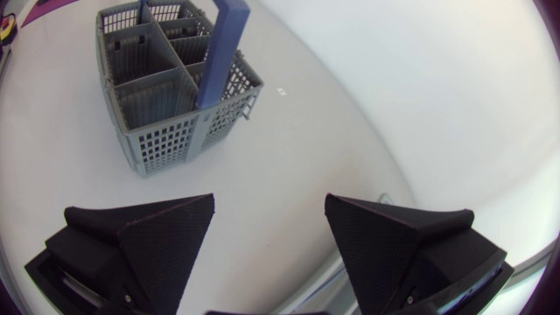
**Question:** distance camera the basket at (x=171, y=139)
**Answer:** around 17.1 cm

**Question:** Compare the depth of the point at (x=264, y=172) and the point at (x=354, y=112). Which is farther?
**Answer:** the point at (x=354, y=112)

**Question:** Tell me the distance from the viewpoint to the point at (x=262, y=48).
**Answer:** around 46.2 cm

**Question:** Which has the lower depth value, the point at (x=275, y=195) or the point at (x=254, y=226)?
**Answer:** the point at (x=254, y=226)

**Question:** How far is the point at (x=298, y=225) from me, looking through this camera?
**Answer:** around 28.4 cm

**Question:** Between the point at (x=354, y=112) and the basket at (x=171, y=139), how far is it?
**Answer:** around 50.8 cm

**Question:** Where along the depth axis is the point at (x=221, y=178), counting from the camera?
**Answer:** around 26.1 cm

